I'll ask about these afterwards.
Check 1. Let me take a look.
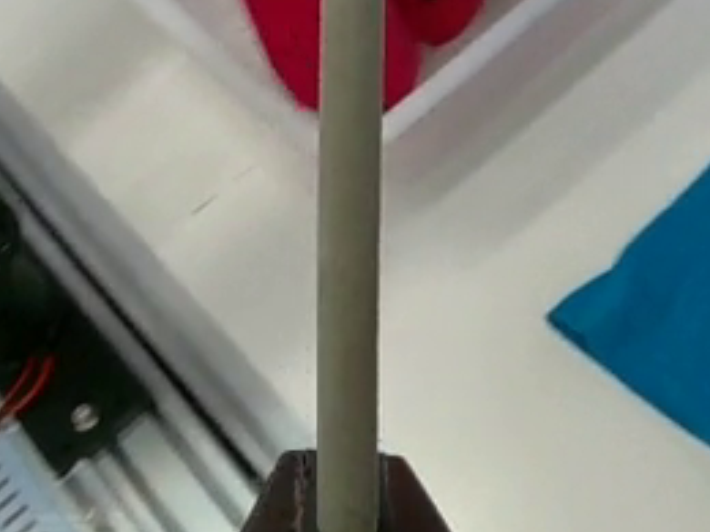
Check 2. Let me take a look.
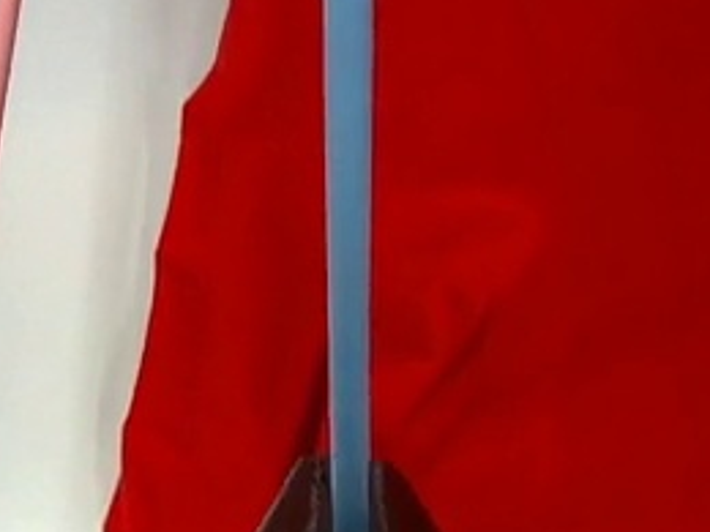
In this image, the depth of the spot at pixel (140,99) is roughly 454 mm.
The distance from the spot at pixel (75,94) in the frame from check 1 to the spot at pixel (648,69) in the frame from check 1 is 374 mm.
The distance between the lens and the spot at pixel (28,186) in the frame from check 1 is 703 mm.
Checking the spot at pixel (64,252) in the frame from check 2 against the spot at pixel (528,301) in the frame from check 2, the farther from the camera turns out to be the spot at pixel (64,252) in the frame from check 2.
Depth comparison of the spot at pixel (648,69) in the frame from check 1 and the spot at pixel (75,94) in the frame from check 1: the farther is the spot at pixel (75,94) in the frame from check 1.
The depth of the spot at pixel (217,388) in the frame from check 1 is 594 mm.
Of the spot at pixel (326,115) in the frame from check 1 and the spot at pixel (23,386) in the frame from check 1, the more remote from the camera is the spot at pixel (23,386) in the frame from check 1.
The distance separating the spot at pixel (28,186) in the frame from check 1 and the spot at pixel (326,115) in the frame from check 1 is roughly 628 mm.
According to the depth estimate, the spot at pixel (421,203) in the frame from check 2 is 379 mm from the camera.
